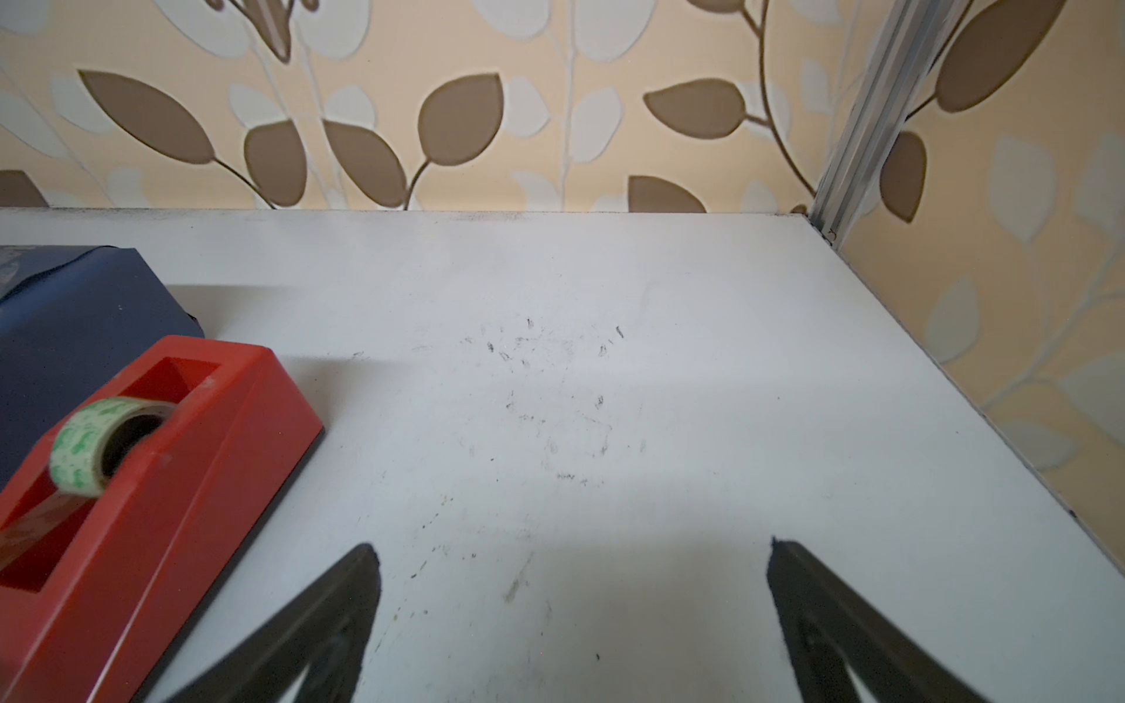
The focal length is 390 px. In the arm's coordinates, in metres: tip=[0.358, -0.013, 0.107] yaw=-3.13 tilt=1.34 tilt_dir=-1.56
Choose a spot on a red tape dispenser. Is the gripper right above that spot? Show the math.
Red tape dispenser: pixel (138, 494)
Spot straight below the gripper: (573, 682)
Offset right in the picture: about -0.162 m
Offset up in the picture: about 0.038 m
Picture right, in the arm's axes = (cos(yaw), sin(yaw)) = (cos(-3.13), sin(-3.13)) = (-1.000, -0.012)
Picture up, in the arm's axes = (-sin(yaw), cos(yaw)) = (0.012, -1.000)
Move = offset right * picture right + offset up * picture up = -0.162 * (-1.000, -0.012) + 0.038 * (0.012, -1.000) = (0.162, -0.036) m
Target = tip + move = (0.358, -0.013) + (0.162, -0.036) = (0.520, -0.049) m
Length of the move = sqrt(0.162^2 + (-0.036)^2) = 0.166 m
Lined up (within 0.02 m)? 0.166 >= 0.02, so no
